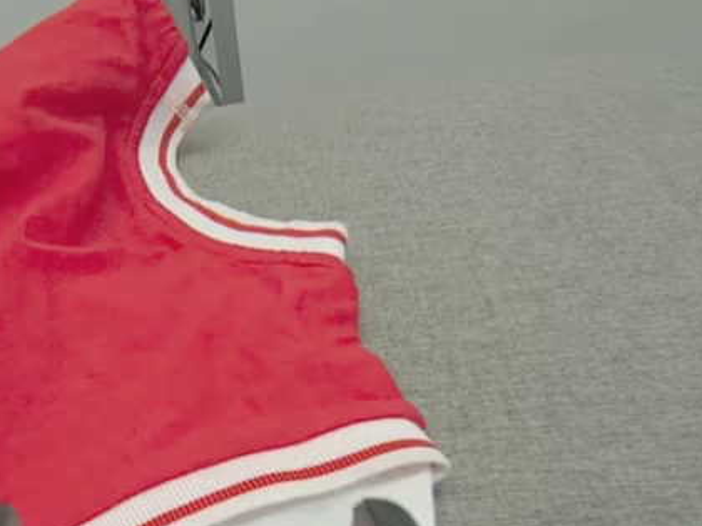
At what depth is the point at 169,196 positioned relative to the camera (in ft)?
0.900

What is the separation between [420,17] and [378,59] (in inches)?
1.59

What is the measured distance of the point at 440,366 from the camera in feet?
0.678

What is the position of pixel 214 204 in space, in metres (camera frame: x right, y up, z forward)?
(-0.044, 0.019, 0.275)

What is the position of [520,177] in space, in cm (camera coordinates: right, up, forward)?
(5.2, 2.5, 29.4)

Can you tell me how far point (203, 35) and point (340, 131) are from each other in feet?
1.221

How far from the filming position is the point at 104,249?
0.245 m

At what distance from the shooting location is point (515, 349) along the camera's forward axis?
0.695 ft

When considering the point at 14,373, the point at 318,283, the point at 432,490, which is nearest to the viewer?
the point at 432,490

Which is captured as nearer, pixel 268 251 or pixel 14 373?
pixel 14 373

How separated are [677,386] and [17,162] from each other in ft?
0.641

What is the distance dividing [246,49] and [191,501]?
22.75 inches

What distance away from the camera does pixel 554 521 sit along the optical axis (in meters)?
0.166

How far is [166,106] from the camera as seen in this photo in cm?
31.6

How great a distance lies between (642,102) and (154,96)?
18.0cm

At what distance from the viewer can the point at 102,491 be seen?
162mm

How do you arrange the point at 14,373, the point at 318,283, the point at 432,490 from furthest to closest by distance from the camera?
1. the point at 318,283
2. the point at 14,373
3. the point at 432,490

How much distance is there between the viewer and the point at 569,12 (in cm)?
70.4

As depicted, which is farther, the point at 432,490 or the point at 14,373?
the point at 14,373

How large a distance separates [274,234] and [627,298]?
0.093 meters

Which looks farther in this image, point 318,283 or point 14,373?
point 318,283

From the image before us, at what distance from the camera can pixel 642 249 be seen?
0.817 ft

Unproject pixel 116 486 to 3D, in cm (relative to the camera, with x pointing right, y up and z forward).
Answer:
(-4.8, -4.5, 16.4)
